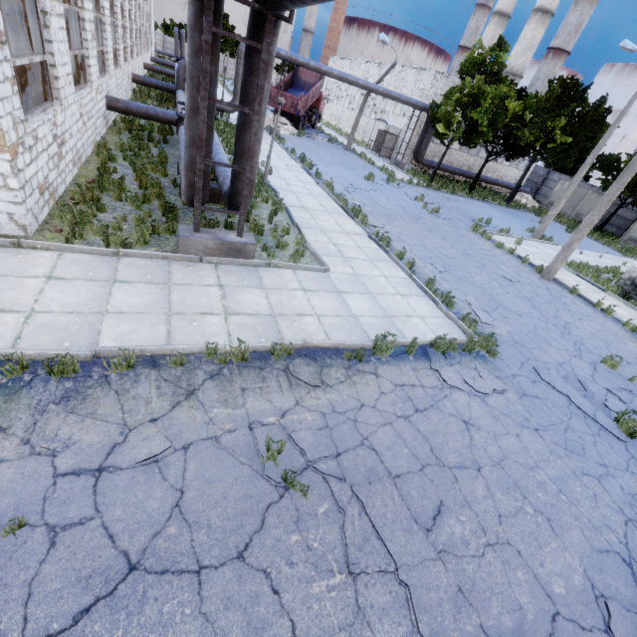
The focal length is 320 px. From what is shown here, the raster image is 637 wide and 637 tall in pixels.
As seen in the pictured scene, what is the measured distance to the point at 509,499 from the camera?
15.6 feet

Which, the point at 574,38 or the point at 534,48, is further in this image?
the point at 574,38

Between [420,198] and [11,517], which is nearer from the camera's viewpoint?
[11,517]

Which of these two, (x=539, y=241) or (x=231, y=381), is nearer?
(x=231, y=381)

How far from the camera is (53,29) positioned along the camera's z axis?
303 inches

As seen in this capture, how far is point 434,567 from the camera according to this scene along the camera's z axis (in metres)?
3.70

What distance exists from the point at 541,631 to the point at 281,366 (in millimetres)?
4578

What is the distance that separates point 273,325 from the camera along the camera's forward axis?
645 cm

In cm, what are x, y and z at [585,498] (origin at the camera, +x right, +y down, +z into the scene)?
(432, 291, 515)

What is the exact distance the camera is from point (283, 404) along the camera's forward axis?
4.98 m

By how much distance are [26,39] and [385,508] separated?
12919 millimetres

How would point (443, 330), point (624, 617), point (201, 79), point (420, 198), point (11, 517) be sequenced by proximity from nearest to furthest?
point (11, 517) < point (624, 617) < point (201, 79) < point (443, 330) < point (420, 198)

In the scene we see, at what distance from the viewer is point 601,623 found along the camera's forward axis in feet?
12.3

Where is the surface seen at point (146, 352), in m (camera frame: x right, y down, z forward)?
(-2.68, 0.54, 4.97)

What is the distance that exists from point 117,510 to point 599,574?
6040mm

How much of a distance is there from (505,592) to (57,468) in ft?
17.3

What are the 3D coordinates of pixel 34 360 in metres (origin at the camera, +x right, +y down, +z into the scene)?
(-3.94, 0.59, 4.42)

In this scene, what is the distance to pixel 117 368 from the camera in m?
4.60

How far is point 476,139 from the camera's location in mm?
25531

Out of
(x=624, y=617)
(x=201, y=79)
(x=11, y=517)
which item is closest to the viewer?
(x=11, y=517)

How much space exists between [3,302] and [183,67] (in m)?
23.7

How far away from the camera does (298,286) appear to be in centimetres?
796

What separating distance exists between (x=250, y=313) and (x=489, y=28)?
198ft
